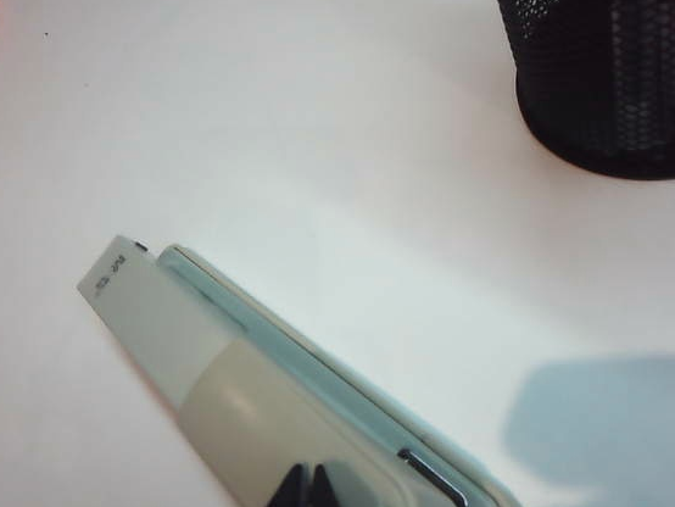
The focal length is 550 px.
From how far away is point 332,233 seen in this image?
0.592ft

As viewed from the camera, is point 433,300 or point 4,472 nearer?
point 433,300

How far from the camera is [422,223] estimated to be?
0.166m

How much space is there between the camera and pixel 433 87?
0.610ft

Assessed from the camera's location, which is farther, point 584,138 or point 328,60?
point 328,60

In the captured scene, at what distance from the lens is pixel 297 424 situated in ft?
0.385

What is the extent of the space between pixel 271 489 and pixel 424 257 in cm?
7.7

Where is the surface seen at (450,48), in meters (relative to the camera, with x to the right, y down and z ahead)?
(0.038, -0.070, 0.190)

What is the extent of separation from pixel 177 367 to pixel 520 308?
0.095 meters

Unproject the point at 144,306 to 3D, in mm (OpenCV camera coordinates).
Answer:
(-63, 17, 183)

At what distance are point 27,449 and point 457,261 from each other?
16.7 cm

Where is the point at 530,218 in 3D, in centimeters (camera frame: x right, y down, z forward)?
(5.3, -1.0, 15.1)

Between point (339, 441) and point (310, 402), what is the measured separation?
0.013m

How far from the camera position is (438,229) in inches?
6.43

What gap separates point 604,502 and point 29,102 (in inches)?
12.72

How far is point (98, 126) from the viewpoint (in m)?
0.268

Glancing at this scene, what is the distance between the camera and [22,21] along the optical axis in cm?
35.7

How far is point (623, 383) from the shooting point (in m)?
0.125

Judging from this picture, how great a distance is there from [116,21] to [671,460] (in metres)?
0.313

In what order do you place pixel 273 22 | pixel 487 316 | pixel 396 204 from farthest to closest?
pixel 273 22, pixel 396 204, pixel 487 316

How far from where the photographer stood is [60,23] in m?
0.331

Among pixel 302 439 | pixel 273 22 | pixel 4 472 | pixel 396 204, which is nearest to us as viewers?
pixel 302 439

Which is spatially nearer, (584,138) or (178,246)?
(584,138)
